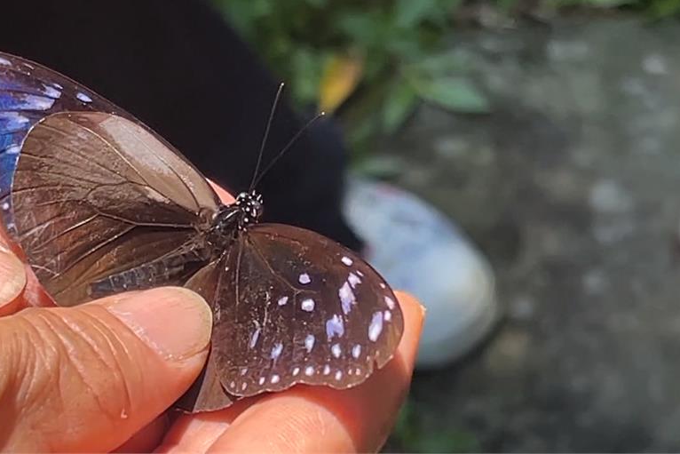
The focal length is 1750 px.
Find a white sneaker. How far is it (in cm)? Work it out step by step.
Location: (426, 266)
Edge pixels: (357, 177), (478, 341)
Span in the image = sqrt((478 - 357)^2 + (341 - 177)^2) = 204 px
Actual span: about 13.0 cm
Distance from the camera = focal length * actual span / span in the image = 1750 * 13.0 / 204 = 111.5 cm
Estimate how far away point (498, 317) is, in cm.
109.9
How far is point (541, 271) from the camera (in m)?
1.111
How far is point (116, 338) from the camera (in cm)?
65.7
